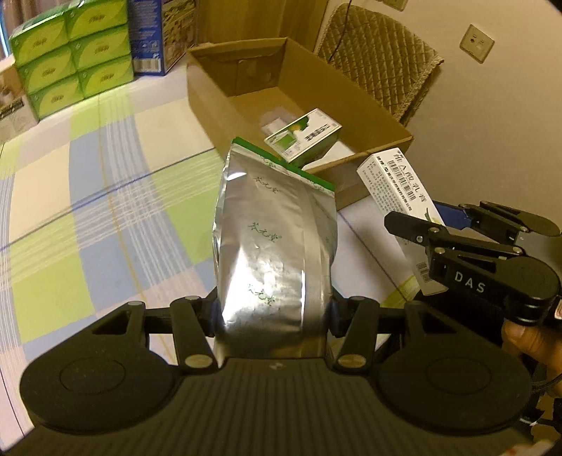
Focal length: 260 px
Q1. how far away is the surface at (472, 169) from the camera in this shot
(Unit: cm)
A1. Somewhere near 62.1 centimeters.

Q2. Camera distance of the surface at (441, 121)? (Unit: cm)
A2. The camera is 63.5 centimeters from the surface at (441, 121).

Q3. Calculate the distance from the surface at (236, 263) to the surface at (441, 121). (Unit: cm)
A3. Straight line: 80.2 centimeters.

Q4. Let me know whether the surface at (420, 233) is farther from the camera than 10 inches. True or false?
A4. false

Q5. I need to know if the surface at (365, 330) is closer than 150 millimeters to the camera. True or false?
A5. true

